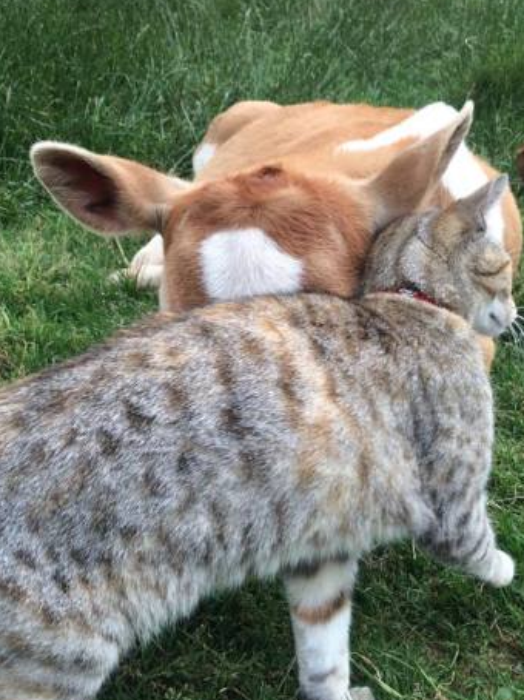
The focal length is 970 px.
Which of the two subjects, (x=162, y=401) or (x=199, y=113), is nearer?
(x=162, y=401)

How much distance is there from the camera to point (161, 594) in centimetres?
202

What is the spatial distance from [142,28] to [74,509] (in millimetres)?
4547

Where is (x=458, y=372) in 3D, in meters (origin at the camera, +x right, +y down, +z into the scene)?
(0.50, 0.06, 2.47)

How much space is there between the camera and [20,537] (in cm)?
186

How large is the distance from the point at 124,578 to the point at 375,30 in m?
5.55

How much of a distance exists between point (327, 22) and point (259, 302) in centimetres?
470

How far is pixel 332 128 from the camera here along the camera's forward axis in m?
4.22

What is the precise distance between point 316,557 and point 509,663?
749 mm

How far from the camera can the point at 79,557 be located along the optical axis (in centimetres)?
188

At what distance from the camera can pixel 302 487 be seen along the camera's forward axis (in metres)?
2.14

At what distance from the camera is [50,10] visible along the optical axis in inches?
225

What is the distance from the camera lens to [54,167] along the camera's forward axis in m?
3.10

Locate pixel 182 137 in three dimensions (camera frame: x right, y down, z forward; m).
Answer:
(-0.45, -1.21, 5.53)

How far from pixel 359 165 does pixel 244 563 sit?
1905 mm

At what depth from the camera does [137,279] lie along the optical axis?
435 centimetres

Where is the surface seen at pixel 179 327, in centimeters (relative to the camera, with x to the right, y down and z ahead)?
(-19, -5, 223)

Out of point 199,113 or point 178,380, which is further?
point 199,113

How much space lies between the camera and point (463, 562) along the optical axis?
8.36 ft

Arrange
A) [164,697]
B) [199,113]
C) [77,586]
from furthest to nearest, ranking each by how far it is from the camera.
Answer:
[199,113], [164,697], [77,586]

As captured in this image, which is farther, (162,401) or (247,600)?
(247,600)

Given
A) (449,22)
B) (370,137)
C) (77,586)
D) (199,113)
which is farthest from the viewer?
(449,22)

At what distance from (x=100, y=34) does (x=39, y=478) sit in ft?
14.4
